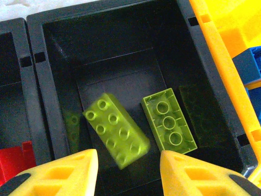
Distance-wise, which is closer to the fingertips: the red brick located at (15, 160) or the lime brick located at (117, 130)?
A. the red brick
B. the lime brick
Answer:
B. the lime brick
